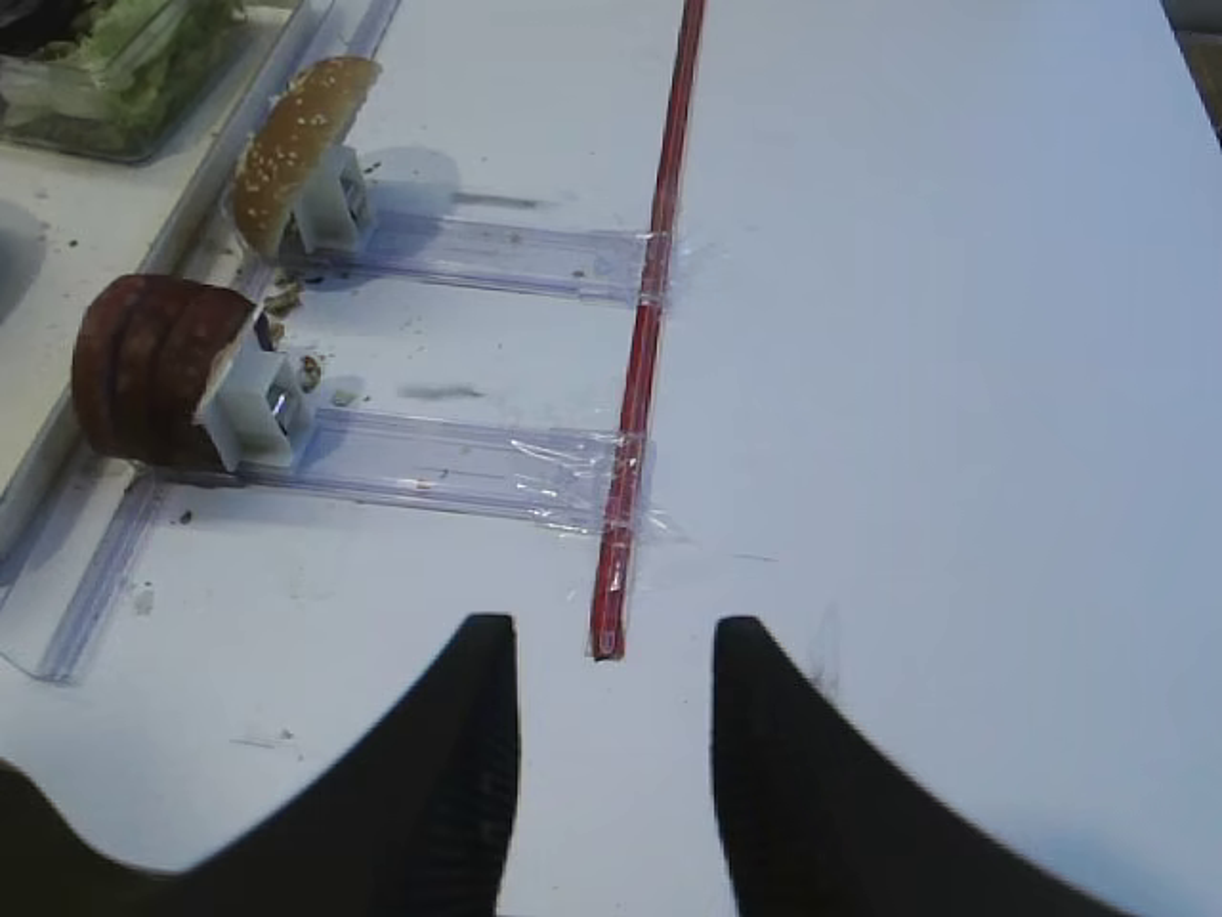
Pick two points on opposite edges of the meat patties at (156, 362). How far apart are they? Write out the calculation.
Real span ≈ 6.1 cm
Endpoints: (134, 460), (176, 277)
Span in the image = √((176 − 134)² + (460 − 277)²) = 188 px
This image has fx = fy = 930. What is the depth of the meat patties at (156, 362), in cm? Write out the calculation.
Distance from the camera = focal length × real span ÷ span in the image = 930 × 6.1 ÷ 188 = 30.2 cm
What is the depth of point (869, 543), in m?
0.324
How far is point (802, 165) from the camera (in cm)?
44.0
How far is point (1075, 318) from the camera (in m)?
0.387
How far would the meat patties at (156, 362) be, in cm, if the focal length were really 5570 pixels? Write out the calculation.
Distance from the camera = focal length × real span ÷ span in the image = 5570 × 6.1 ÷ 188 = 180.7 cm
